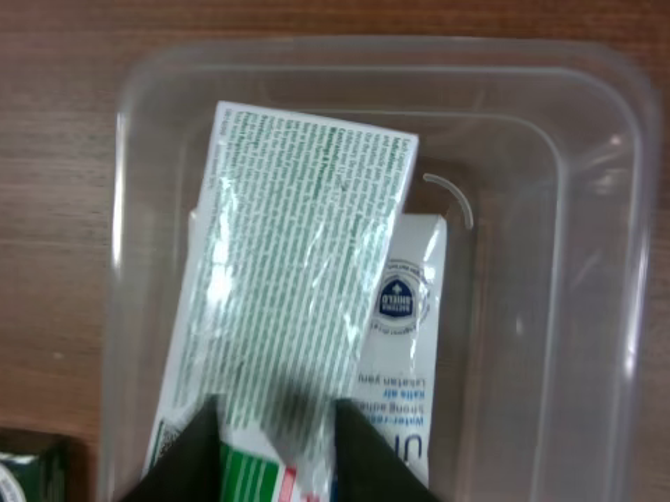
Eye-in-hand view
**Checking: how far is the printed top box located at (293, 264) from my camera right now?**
4.5 inches

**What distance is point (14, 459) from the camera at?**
8.0 inches

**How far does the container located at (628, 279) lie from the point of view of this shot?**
8.3 inches

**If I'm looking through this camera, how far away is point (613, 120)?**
8.2 inches

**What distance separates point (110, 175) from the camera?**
8.7 inches

